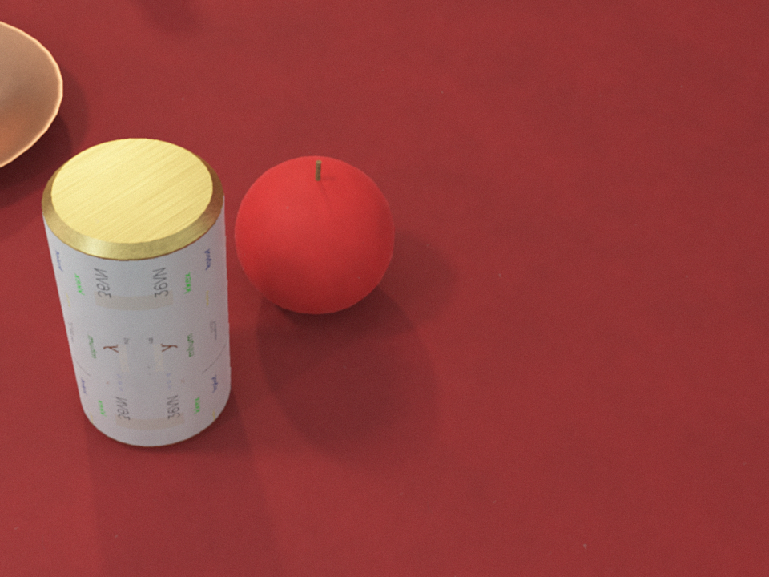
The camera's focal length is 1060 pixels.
**How far off is the can at column 142, row 288 from whoever took this picture?**
0.382 metres.

**How far off is the spot at column 36, row 457 from whoever took this picture?**
0.449 metres.

**How far off is the spot at column 76, row 369 from whoever took this picture?**
0.439 metres.

**How far off is the spot at column 270, row 244 from whoever took this picture?**
0.473 metres.

**How far off is the spot at column 572, row 4 from whoever took this picture?**
0.738 metres.

**How far off is the spot at column 129, row 155 from whoever took this picture?**
0.403 metres.

**Give the depth of the spot at column 335, row 219 relative to the camera.**
0.471 metres.

